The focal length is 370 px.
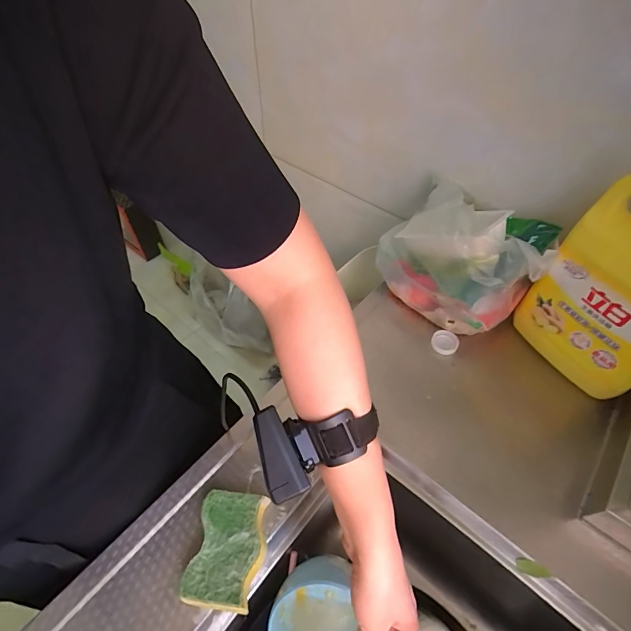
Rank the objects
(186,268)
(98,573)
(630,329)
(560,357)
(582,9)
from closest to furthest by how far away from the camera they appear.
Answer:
(582,9) < (98,573) < (630,329) < (560,357) < (186,268)

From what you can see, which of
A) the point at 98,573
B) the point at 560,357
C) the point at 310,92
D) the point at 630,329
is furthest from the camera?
the point at 310,92

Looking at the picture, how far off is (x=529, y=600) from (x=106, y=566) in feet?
1.521

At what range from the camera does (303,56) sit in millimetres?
709

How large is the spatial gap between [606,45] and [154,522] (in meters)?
0.915

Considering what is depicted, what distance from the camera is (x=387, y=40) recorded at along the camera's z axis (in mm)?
543

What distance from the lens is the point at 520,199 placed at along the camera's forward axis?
2.827 feet

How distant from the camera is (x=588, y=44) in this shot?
16.84 inches

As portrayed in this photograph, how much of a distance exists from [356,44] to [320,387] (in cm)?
61.6

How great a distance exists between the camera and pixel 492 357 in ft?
2.039

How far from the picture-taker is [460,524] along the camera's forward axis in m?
0.437

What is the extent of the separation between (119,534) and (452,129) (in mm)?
772

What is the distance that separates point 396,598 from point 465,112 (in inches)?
25.11

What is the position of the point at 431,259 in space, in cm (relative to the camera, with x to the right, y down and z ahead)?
(17.3, -8.3, 54.6)

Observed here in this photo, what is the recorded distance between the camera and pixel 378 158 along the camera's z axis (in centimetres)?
74.3

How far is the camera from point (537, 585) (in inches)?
15.69

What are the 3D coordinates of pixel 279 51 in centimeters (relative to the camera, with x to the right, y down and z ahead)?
(-7.3, -52.7, 73.0)

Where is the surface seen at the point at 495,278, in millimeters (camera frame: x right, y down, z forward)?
(241, -49, 489)

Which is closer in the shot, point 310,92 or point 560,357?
point 560,357

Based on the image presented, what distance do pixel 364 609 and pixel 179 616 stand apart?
0.706 ft

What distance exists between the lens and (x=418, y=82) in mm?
561

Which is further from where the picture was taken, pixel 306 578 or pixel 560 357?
pixel 560 357

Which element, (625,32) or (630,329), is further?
(625,32)
